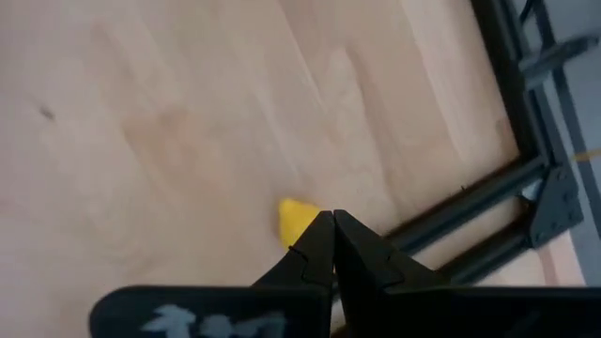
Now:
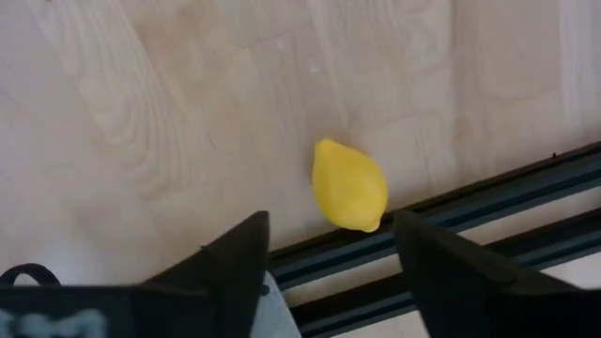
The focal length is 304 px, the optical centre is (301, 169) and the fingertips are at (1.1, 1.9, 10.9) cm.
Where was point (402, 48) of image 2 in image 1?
[333, 123]
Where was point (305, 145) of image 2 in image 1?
[270, 205]
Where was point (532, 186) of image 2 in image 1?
[453, 213]
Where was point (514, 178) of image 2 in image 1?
[440, 210]
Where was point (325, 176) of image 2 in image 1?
[290, 227]
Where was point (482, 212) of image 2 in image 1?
[422, 240]
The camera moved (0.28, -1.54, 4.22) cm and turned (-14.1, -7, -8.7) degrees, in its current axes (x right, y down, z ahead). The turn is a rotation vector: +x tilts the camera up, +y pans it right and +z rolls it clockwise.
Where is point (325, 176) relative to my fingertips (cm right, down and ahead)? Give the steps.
Same point in image 1: (290, 227)
Lens distortion: small
Without the rotation = (290, 227) rotated by (14.1, 7, 8.7) degrees = (324, 152)
Disparity in y = 152 - 176 = -24 px
Pixels from centre = 152 - 169 = -17 px
Depth = (focal length * move down - pixels from centre * move ahead) / disparity = (304 * (-1.54) - (-17) * 4.22) / (-24) = (-468.16 - (-71.74)) / (-24) = -396.42 / (-24) = 16.5 cm
Right of the camera = (x - centre x) * depth / focal length = (325 - 301) * 16.5 / 304 = 1.3 cm
Down from the camera = (y - centre y) * depth / focal length = (176 - 169) * 16.5 / 304 = 0.4 cm
Offset = (right, down, depth) - fingertips = (1.3, 0.4, 16.5) - (1.1, 1.9, 10.9) = (0.2, -1.5, 5.6) cm
Would the fingertips close on that exact spot? no
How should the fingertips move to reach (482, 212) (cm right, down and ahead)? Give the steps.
Same point in image 1: (422, 240)
Lens distortion: small
Without the rotation = (422, 240) rotated by (14.1, 7, 8.7) degrees = (455, 186)
Disparity in x = 455 - 482 = -27 px
Pixels from centre = 455 - 301 = 154 px
Depth = (focal length * move right - pixels from centre * move ahead) / disparity = (304 * 0.28 - 154 * 4.22) / (-27) = (85.12 - 649.88) / (-27) = -564.76 / (-27) = 20.9 cm
Right of the camera = (x - centre x) * depth / focal length = (482 - 301) * 20.9 / 304 = 12.4 cm
Down from the camera = (y - centre y) * depth / focal length = (212 - 169) * 20.9 / 304 = 3.0 cm
Offset = (right, down, depth) - fingertips = (12.4, 3.0, 20.9) - (1.1, 1.9, 10.9) = (11.3, 1.1, 10.0) cm
Would the fingertips close on that exact spot? no
